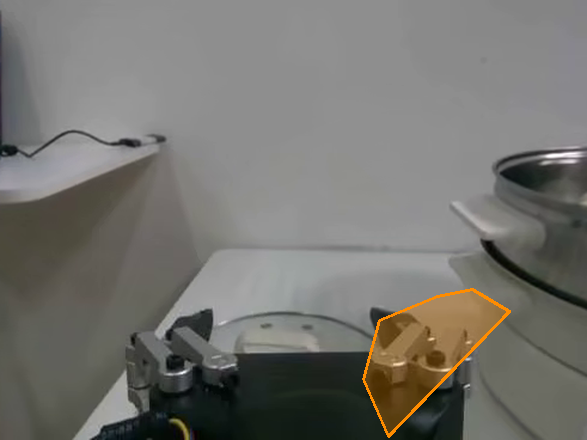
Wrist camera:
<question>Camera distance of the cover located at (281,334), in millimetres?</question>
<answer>393 mm</answer>
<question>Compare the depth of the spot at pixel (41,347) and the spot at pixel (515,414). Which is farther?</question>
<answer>The spot at pixel (41,347)</answer>
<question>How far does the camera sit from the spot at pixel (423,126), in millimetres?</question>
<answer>669 mm</answer>
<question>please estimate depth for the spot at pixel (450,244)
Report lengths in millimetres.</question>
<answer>722 mm</answer>
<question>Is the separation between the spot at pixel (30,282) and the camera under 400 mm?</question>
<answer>No</answer>
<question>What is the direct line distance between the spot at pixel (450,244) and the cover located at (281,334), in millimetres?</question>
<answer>447 mm</answer>
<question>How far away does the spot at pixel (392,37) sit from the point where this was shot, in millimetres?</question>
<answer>635 mm</answer>
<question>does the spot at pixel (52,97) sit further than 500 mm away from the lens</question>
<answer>Yes</answer>
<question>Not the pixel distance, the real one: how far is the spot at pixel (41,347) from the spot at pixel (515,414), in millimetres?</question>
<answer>1014 mm</answer>
